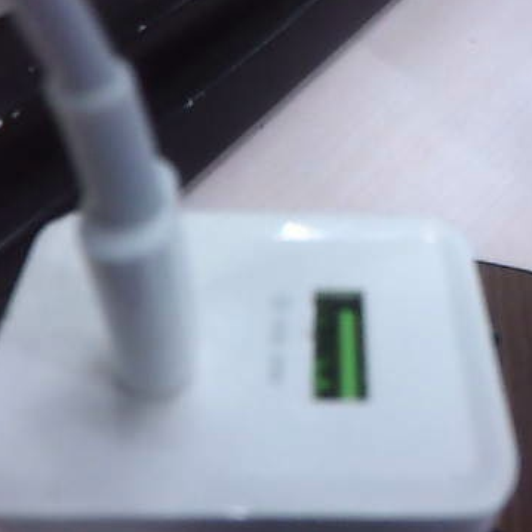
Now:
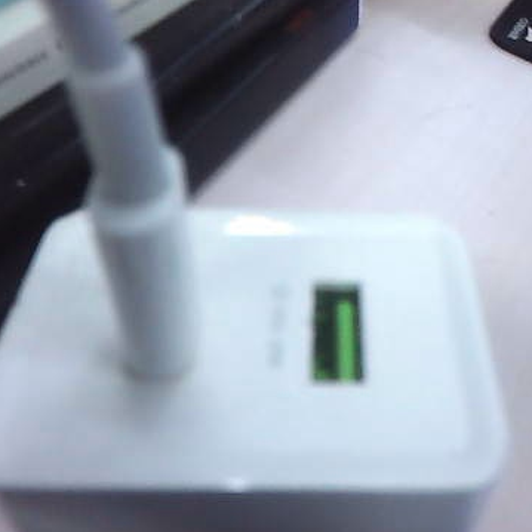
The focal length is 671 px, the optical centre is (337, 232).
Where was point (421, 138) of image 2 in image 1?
out of view
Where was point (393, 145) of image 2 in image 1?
[527, 40]
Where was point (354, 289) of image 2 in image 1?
moved
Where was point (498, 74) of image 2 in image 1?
out of view
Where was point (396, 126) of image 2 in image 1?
[531, 20]
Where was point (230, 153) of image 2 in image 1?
[350, 33]
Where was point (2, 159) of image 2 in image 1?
out of view
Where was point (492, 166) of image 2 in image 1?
out of view
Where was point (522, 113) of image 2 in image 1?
out of view
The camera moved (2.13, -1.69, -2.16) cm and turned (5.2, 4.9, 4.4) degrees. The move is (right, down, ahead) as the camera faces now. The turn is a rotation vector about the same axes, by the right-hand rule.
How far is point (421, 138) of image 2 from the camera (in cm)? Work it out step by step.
Same point in image 1: out of view, so can't triangulate
Estimated depth ≈ 30.2 cm
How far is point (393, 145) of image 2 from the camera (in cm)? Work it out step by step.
Same point in image 1: (527, 40)
Lens distortion: small
Corrected for the turn = (527, 40) rotated by (-5.2, -4.9, -4.4) degrees = (451, 96)
Disparity in x = 451 - 393 = 58 px
Pixels from centre = 451 - 337 = 114 px
Depth = (focal length · move right - pixels from centre · move ahead) / disparity = (671 · 2.13 - 114 · (-2.16)) / 58 = (1429.23 - (-246.24)) / 58 = 1675.47 / 58 = 28.9 cm
